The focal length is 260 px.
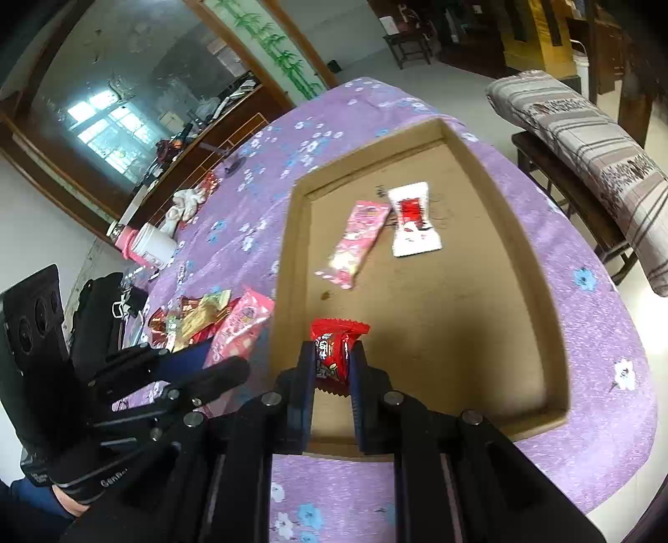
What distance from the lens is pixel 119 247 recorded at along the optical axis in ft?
1.781

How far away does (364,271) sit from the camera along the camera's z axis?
0.235 metres

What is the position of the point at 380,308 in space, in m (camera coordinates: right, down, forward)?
(0.040, 0.023, 0.209)

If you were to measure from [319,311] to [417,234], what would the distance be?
116 millimetres

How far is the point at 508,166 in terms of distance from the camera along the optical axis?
20.3 cm

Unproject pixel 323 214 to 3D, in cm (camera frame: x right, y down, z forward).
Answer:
(-1.0, -8.2, 31.4)

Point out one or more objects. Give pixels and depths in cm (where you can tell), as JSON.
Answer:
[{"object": "small red candy", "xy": [334, 340], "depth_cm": 11.5}, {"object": "pink cap", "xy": [127, 242], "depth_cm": 53.9}, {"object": "striped cushion", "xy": [584, 138]}, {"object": "pink packet", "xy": [246, 321], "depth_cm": 14.0}, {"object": "white-and-red packet", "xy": [413, 221], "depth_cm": 20.6}]

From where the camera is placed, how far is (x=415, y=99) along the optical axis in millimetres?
356

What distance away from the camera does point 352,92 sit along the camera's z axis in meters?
0.495

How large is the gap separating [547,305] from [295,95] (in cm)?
146.3

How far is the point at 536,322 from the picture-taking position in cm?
13.0

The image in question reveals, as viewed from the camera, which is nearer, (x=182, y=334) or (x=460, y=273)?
(x=460, y=273)

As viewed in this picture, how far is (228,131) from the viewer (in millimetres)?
1038

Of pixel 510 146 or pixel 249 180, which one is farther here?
pixel 510 146

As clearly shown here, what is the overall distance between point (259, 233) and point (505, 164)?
34.5 cm

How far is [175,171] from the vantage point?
1084 mm

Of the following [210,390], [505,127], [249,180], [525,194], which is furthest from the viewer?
[505,127]

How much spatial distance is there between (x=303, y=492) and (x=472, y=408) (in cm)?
15.2
